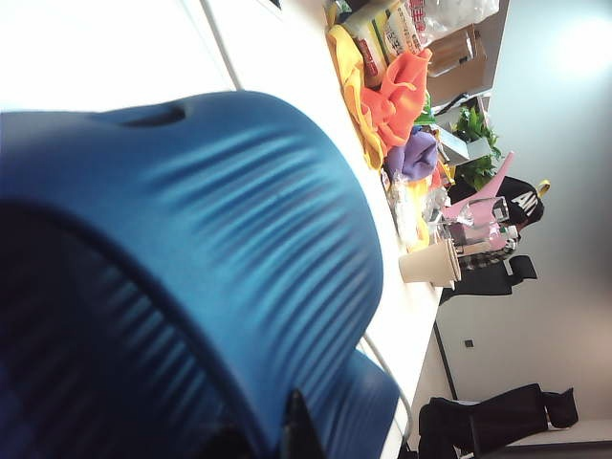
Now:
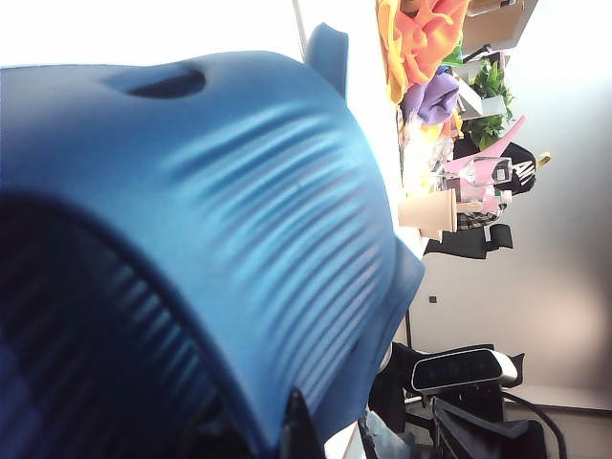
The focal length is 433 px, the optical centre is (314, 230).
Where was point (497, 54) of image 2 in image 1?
[474, 99]
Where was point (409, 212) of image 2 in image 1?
[412, 267]
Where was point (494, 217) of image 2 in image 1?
[511, 250]
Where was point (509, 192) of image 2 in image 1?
[513, 227]
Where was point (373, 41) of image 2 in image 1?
[343, 120]
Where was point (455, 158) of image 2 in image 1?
[452, 203]
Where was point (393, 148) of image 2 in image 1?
[383, 210]
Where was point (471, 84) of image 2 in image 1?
[454, 131]
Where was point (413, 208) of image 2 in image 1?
[415, 263]
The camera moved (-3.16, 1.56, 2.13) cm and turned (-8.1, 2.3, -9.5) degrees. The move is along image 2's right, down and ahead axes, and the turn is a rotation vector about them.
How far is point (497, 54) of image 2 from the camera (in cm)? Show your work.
In image 1: (474, 99)
Lens distortion: small
Without the rotation = (474, 99) rotated by (8.1, -2.3, 9.5) degrees = (487, 60)
Shift in x = 487 - 497 = -10 px
Pixels from centre = 487 - 314 = 173 px
Depth = (focal length * move right - pixels from centre * move ahead) / shift = (433 * (-3.16) - 173 * 2.13) / (-10) = (-1368.28 - 368.49) / (-10) = -1736.77 / (-10) = 173.7 cm
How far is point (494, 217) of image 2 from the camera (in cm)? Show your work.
In image 1: (511, 250)
Lens distortion: small
Without the rotation = (511, 250) rotated by (8.1, -2.3, 9.5) degrees = (489, 219)
Shift in x = 489 - 494 = -5 px, too small to triangulate
Estimated depth ≈ 289.9 cm
